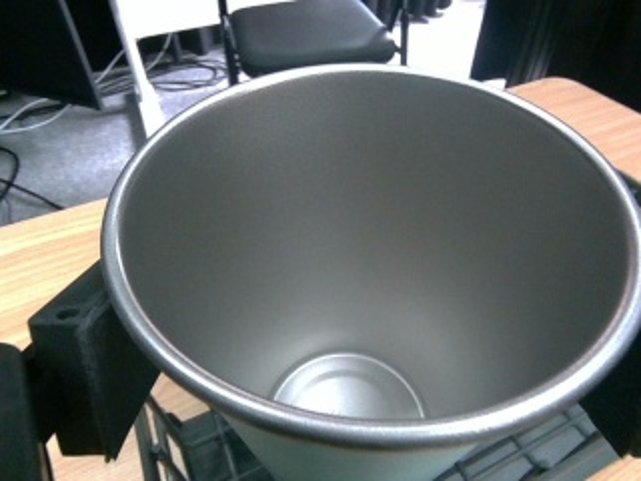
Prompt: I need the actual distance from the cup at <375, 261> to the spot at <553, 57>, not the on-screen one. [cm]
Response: Approx. 148 centimetres.

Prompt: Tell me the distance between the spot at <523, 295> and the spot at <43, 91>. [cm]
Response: Approx. 179 centimetres.

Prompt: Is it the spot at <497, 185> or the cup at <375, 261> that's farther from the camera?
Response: The cup at <375, 261>.

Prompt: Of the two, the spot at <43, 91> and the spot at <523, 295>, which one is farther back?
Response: The spot at <43, 91>.

